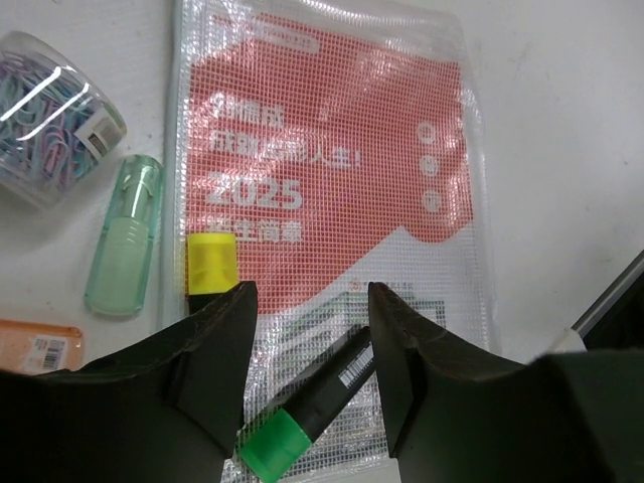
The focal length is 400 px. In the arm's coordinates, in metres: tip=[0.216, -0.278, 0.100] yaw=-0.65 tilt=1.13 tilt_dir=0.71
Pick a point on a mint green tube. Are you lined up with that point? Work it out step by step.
Mint green tube: at (115, 294)
Spot straight below the gripper: (254, 302)
Offset right in the picture ≈ -0.072 m
Offset up in the picture ≈ 0.003 m
Picture right, in the arm's axes = (cos(yaw), sin(yaw)) = (cos(-0.65), sin(-0.65)) = (0.796, -0.605)
Picture up, in the arm's axes = (-sin(yaw), cos(yaw)) = (0.605, 0.796)
Move = offset right * picture right + offset up * picture up = -0.072 * (0.796, -0.605) + 0.003 * (0.605, 0.796) = (-0.055, 0.046) m
Target = tip + move = (0.216, -0.278) + (-0.055, 0.046) = (0.161, -0.232) m
Distance to move = sqrt((-0.055)^2 + 0.046^2) = 0.072 m
Lined up (within 0.02 m)? 0.072 >= 0.02, so no
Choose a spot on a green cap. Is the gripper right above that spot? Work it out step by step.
Green cap: at (280, 442)
Spot straight below the gripper: (254, 302)
Offset right in the picture ≈ 0.013 m
Offset up in the picture ≈ -0.075 m
Picture right, in the arm's axes = (cos(yaw), sin(yaw)) = (cos(-0.65), sin(-0.65)) = (0.796, -0.605)
Picture up, in the arm's axes = (-sin(yaw), cos(yaw)) = (0.605, 0.796)
Move = offset right * picture right + offset up * picture up = 0.013 * (0.796, -0.605) + (-0.075) * (0.605, 0.796) = (-0.035, -0.068) m
Target = tip + move = (0.216, -0.278) + (-0.035, -0.068) = (0.181, -0.346) m
Distance to move = sqrt((-0.035)^2 + (-0.068)^2) = 0.076 m
Lined up (within 0.02 m)? 0.076 >= 0.02, so no
